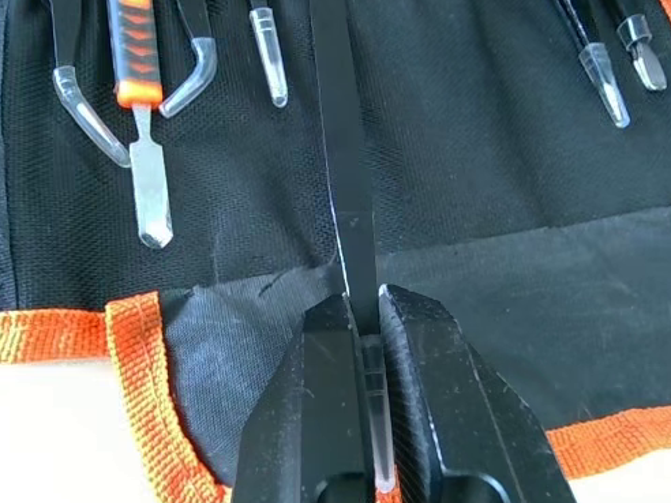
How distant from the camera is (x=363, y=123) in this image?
5.22 inches

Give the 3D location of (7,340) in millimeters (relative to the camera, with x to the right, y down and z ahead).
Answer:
(-62, 17, 99)

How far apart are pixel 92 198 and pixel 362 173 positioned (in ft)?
0.190

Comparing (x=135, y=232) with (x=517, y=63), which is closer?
(x=135, y=232)

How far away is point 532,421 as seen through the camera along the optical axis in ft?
0.210

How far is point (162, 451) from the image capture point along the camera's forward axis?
100 millimetres

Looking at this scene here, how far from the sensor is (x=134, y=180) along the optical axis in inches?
4.59

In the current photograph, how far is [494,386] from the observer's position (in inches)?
2.68

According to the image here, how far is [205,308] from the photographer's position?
0.110 m

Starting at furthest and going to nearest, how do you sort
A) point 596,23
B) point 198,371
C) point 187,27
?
point 596,23
point 187,27
point 198,371

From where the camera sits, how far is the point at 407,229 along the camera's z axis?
12.7 cm

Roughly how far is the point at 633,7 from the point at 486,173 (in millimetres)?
81

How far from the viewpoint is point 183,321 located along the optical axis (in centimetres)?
10.9

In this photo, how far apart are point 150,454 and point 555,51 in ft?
0.495

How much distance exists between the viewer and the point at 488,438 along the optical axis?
6.1 centimetres

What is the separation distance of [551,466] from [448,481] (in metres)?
0.012

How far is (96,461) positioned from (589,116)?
0.494 ft

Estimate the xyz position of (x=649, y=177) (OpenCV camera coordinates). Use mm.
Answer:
(87, -20, 152)

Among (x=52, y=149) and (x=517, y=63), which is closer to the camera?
(x=52, y=149)

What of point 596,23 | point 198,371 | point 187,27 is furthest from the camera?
point 596,23

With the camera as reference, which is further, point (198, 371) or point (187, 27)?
point (187, 27)

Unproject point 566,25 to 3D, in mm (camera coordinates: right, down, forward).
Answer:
(69, -67, 163)

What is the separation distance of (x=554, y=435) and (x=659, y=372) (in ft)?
0.108
